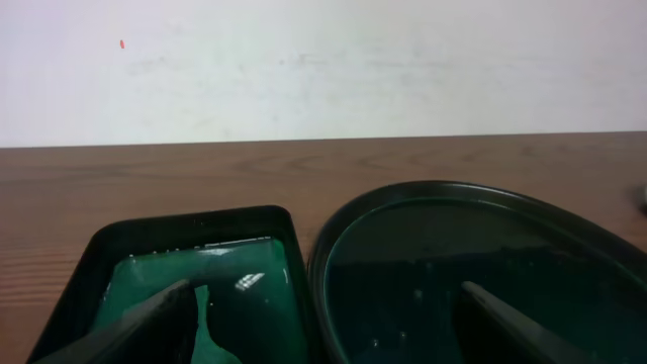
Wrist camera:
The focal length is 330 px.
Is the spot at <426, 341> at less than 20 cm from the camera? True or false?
False

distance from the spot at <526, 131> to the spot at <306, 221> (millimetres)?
567

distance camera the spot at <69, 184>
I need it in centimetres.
45.1

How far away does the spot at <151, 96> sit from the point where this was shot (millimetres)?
531

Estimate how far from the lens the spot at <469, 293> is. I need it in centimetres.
8.7

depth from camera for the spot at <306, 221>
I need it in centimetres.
40.4

